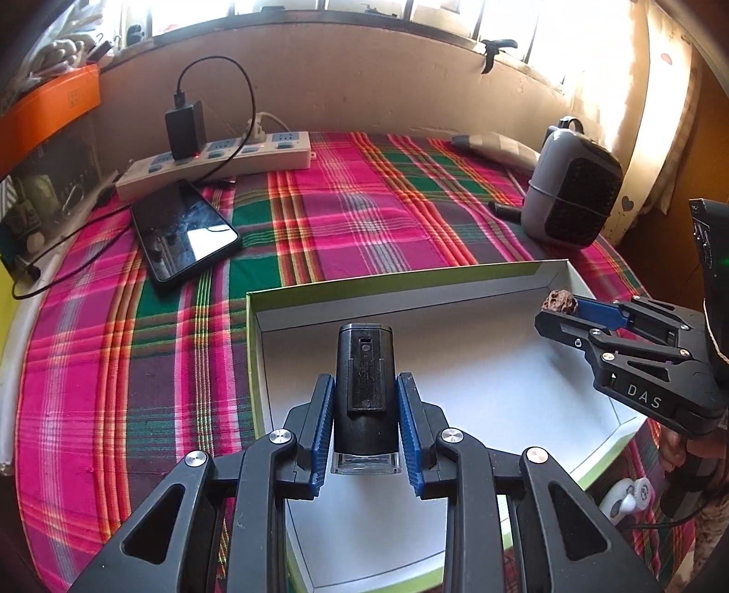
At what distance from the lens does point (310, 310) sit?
0.152 metres

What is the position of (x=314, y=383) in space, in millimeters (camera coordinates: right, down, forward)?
(-26, 45, 141)

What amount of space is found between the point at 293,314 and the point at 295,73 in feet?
1.334

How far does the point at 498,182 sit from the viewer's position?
0.362 metres

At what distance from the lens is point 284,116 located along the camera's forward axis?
377 mm

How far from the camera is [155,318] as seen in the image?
0.151 meters

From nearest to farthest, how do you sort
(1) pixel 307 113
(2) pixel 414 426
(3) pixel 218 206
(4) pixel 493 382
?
(2) pixel 414 426 → (4) pixel 493 382 → (3) pixel 218 206 → (1) pixel 307 113

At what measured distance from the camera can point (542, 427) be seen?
13.5 centimetres

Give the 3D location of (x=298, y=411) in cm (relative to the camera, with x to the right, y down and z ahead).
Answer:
(-2.4, 4.0, 9.3)

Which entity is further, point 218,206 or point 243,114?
point 243,114

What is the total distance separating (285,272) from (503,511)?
199mm

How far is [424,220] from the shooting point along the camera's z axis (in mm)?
253

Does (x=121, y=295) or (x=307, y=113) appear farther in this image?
(x=307, y=113)

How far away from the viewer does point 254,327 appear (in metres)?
0.133

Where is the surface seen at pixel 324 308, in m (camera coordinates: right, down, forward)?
(-0.022, 0.006, 0.154)

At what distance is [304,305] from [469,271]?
101 mm

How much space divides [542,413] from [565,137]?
23.9cm

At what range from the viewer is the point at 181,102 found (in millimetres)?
217

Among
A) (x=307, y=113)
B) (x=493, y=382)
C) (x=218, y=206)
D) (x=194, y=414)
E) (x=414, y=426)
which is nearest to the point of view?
(x=414, y=426)

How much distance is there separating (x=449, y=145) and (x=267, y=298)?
17.41 inches

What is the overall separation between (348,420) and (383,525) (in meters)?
0.058

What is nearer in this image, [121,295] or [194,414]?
[194,414]

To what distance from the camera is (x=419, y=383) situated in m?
0.148
